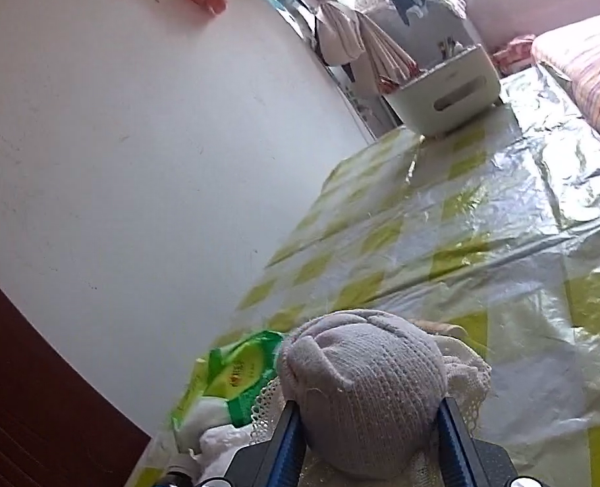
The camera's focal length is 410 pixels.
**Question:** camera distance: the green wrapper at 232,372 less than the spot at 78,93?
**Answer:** yes

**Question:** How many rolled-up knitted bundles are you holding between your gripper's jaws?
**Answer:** There is one rolled-up knitted bundle between my jaws.

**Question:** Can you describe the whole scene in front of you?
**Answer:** My gripper is around a balled-up, pale knitted item at the near end of a surface covered with a shiny yellow-green and silvery-white checked sheet. A green package and some white items lie to the left, next to a plain pale wall. At the far end there is a white bin with a slot in its side, with some cloth hanging near it and patterned fabric off to the right.

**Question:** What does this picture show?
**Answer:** It shows a gripper at a rolled-up, pale knitted item over a table-like surface with a glossy checked cover, with a green package nearby and a white bin at the far end.

